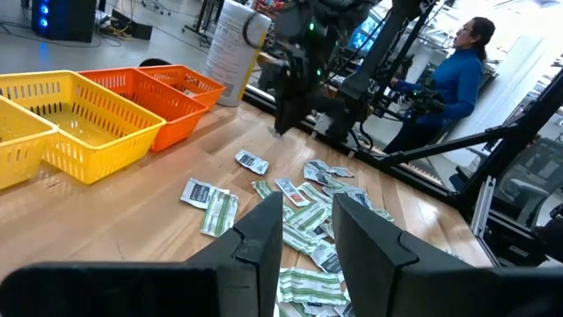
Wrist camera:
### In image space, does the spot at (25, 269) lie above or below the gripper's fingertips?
The spot at (25, 269) appears below the gripper's fingertips in the picture.

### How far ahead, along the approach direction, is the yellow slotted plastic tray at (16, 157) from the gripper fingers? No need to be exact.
About 5 inches.

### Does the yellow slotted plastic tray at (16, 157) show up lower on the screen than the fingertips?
No.

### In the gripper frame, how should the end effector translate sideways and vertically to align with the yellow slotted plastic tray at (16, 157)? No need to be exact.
Left by 9 inches / down by 1 inch.

